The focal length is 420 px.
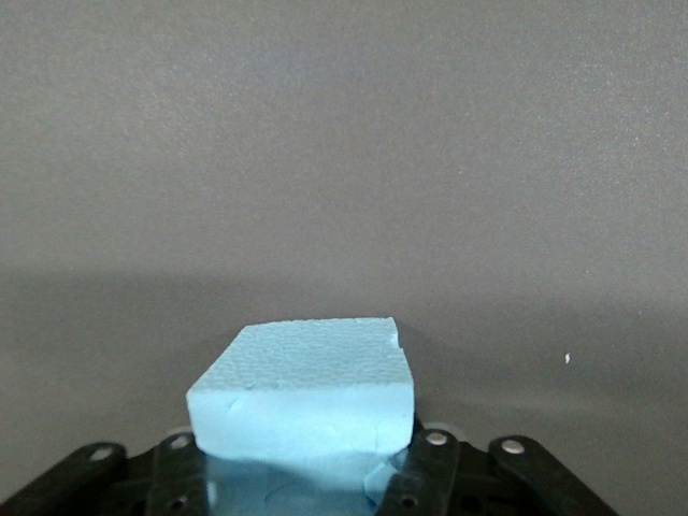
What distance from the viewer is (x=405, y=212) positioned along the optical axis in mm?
152

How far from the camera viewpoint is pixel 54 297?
6.39 inches

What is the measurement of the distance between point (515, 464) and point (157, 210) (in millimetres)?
145

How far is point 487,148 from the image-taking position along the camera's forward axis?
0.15 meters

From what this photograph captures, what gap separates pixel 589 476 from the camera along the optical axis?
16.0 cm

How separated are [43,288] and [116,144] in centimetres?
6.4

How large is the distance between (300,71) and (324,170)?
0.04 metres

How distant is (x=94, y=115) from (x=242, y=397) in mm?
124

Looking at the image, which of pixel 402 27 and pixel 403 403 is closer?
pixel 403 403

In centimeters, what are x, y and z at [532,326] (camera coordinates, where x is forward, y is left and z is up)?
(15.5, -6.9, -2.4)

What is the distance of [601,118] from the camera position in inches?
5.69

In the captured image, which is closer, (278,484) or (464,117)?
(278,484)

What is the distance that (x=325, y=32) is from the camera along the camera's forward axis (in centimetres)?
14.6

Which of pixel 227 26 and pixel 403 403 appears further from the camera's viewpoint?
pixel 227 26

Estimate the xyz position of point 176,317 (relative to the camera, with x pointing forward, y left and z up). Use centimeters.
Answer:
(16.2, 6.7, -2.2)

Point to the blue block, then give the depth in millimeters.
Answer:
[306, 383], 106 millimeters

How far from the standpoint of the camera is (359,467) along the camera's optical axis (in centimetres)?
10.6

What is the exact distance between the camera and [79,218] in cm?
15.9
